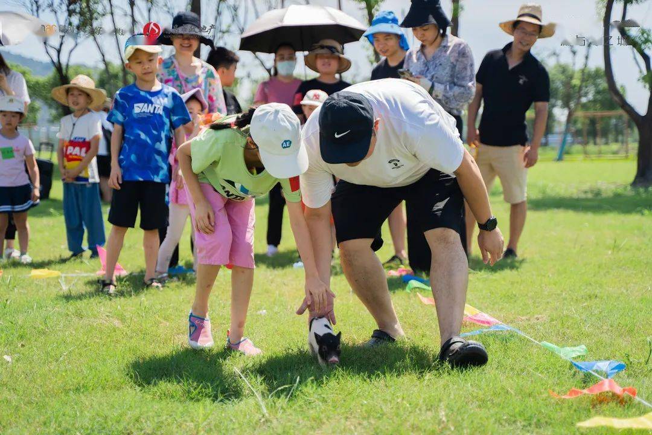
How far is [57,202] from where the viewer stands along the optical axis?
1292 centimetres

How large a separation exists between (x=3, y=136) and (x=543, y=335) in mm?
5695

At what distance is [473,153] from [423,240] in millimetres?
1603

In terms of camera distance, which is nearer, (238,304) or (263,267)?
(238,304)

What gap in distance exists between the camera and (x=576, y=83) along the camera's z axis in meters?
71.5

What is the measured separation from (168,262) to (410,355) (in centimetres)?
295

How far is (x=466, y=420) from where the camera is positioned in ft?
8.60

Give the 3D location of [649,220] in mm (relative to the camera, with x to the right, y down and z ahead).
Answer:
(4521, 38, 9133)

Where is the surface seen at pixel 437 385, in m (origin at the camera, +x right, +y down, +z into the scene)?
(0.51, 0.76, 2.98)

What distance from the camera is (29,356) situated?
351 centimetres

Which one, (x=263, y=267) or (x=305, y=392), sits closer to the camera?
(x=305, y=392)

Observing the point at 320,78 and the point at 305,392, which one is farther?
the point at 320,78

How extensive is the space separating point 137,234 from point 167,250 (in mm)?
3374

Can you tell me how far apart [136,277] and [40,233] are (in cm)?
372

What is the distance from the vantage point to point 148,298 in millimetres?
4926

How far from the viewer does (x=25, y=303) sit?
4.67 m

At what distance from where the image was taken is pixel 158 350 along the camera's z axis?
145 inches

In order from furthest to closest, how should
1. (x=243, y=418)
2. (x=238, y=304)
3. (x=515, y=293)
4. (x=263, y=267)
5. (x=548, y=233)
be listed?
(x=548, y=233) > (x=263, y=267) > (x=515, y=293) > (x=238, y=304) > (x=243, y=418)

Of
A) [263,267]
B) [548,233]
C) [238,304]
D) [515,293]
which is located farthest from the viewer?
[548,233]

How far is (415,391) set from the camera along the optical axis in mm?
2914

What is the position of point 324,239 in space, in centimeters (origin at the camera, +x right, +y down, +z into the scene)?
(-1, 12, 354)

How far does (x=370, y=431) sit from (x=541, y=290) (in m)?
2.89

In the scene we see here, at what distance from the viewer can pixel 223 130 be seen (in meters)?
3.46
